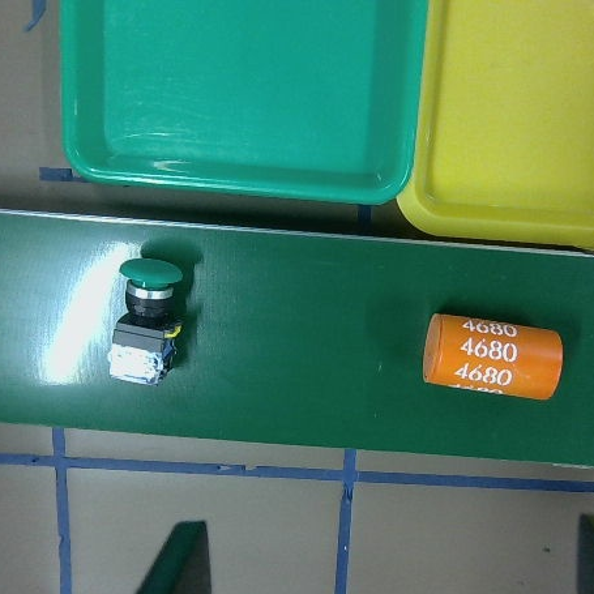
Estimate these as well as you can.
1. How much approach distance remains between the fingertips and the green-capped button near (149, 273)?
About 24.2 cm
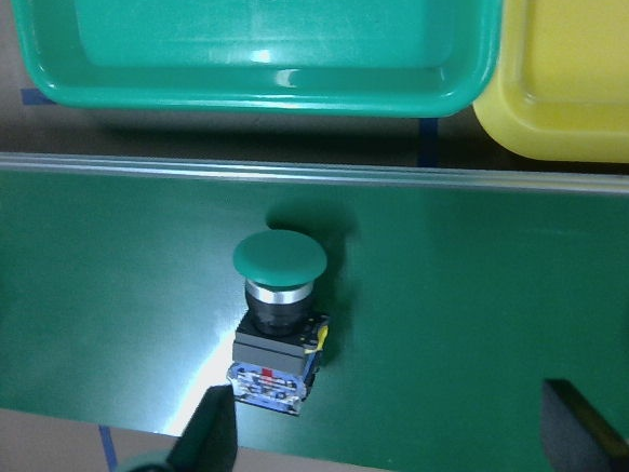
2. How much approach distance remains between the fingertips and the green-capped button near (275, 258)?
About 5.7 cm
